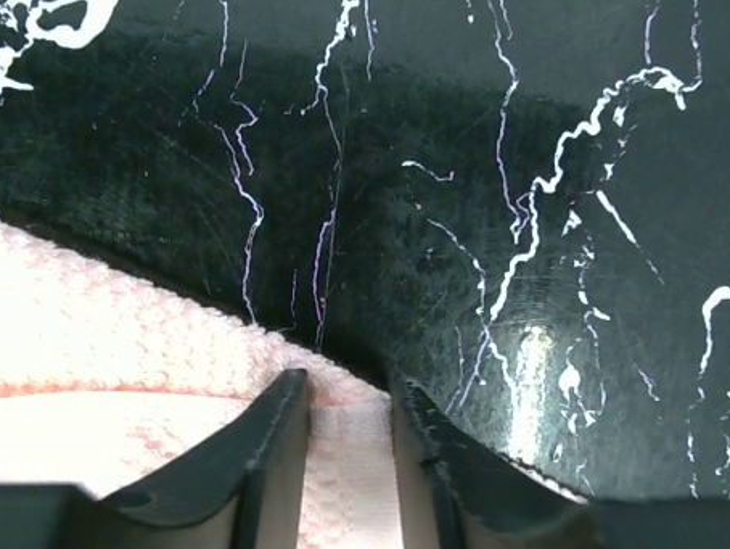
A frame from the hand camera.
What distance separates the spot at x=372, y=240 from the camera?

155 mm

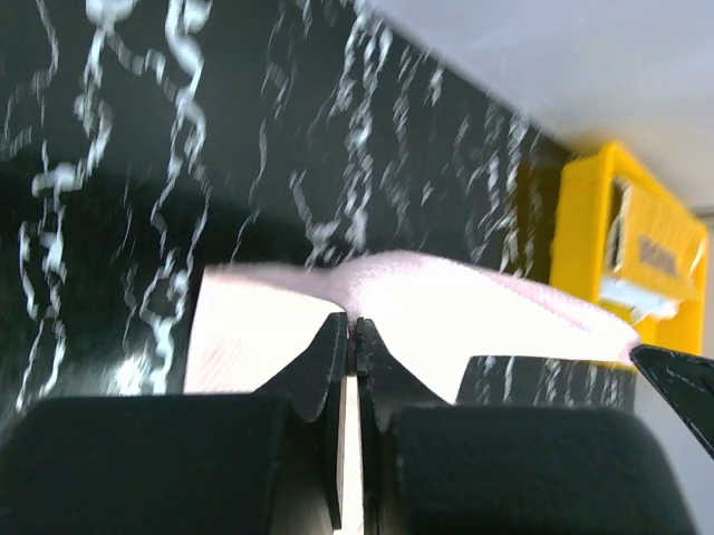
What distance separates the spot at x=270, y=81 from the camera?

297 mm

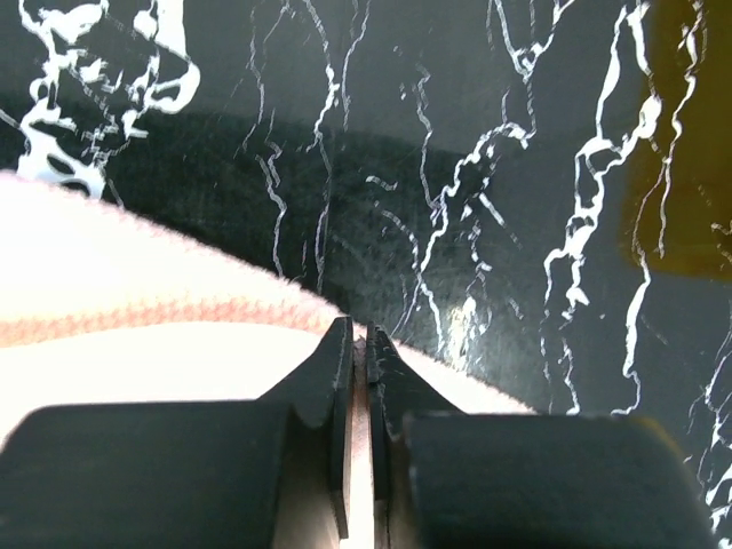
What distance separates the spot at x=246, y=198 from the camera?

174 mm

